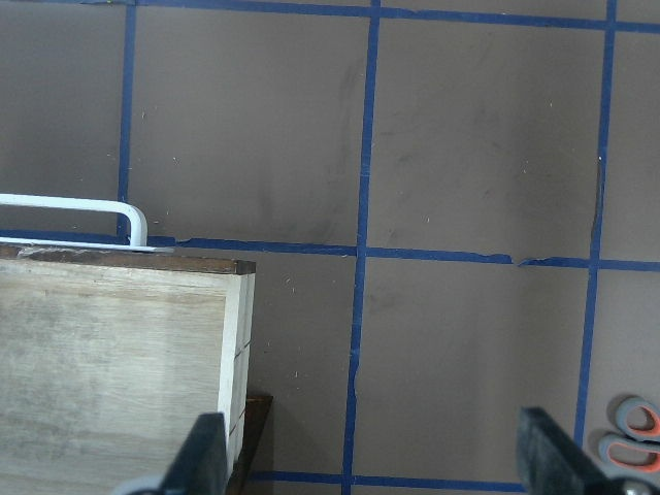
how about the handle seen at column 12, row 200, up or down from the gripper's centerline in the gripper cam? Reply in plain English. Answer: The answer is up.
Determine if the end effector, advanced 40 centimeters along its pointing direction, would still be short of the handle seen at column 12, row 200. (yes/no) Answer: No.
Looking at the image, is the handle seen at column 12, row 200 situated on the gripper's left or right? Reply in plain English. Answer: For the handle seen at column 12, row 200, it's left.
